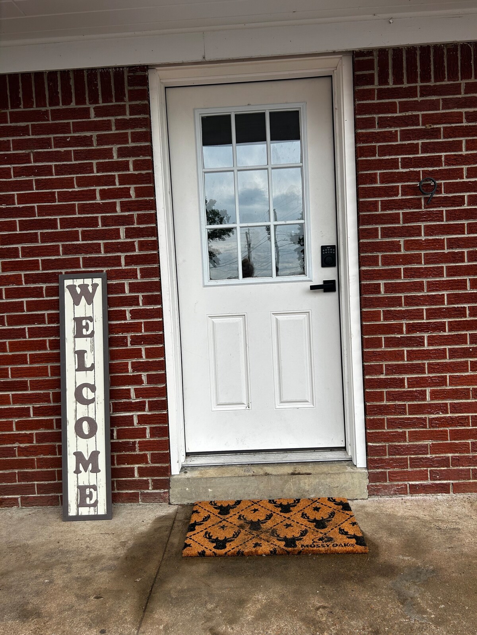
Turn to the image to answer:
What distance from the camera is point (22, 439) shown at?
3.05 metres

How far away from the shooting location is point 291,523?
8.80 ft

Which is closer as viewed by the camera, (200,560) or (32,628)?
(32,628)

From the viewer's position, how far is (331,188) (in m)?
3.09

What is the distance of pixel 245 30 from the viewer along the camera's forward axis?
2.81 metres

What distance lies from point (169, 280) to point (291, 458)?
1.32 m

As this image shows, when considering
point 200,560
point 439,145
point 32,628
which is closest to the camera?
point 32,628

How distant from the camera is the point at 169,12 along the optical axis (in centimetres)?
263

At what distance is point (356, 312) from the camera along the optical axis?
9.71 ft

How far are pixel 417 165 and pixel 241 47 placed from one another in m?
1.19

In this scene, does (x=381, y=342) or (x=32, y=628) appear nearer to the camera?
(x=32, y=628)

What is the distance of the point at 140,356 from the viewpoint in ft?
9.84

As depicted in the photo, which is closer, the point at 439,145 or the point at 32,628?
the point at 32,628

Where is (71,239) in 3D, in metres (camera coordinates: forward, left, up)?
(2.97, 0.98, 0.46)

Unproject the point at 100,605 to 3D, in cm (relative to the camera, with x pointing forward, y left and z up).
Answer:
(213, 58, -122)

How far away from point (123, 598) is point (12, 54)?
9.52 ft

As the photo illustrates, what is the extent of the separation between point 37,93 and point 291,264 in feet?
5.89

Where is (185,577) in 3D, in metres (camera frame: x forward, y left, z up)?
(2.30, 0.24, -1.19)

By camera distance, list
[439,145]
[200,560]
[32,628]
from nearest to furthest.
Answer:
[32,628] → [200,560] → [439,145]

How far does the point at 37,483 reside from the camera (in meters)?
3.06

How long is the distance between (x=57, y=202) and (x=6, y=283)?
57 cm

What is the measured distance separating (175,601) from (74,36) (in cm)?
292

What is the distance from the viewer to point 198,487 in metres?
2.99
